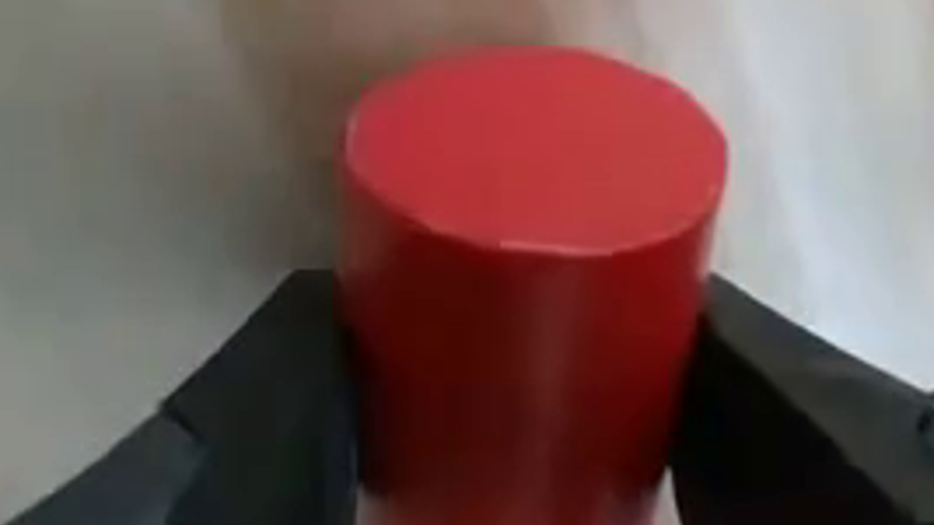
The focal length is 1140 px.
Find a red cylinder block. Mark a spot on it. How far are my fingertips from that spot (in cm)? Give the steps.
Where the fingertips would meet: at (515, 317), depth ≈ 10.9 cm
Red cylinder block: at (533, 155), depth ≈ 8.9 cm
Ahead = object depth − fingertip depth = 8.9 − 10.9 = -2.0 cm
Right of the fingertips ≈ -0.1 cm
Down from the fingertips ≈ -1.6 cm
Straight-line distance = √(ahead² + right² + down²) = √((-2.0)² + (-0.1)² + (-1.6)²) = 2.6 cm
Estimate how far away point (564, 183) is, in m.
0.086
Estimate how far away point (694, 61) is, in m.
0.113
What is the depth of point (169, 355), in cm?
11.6
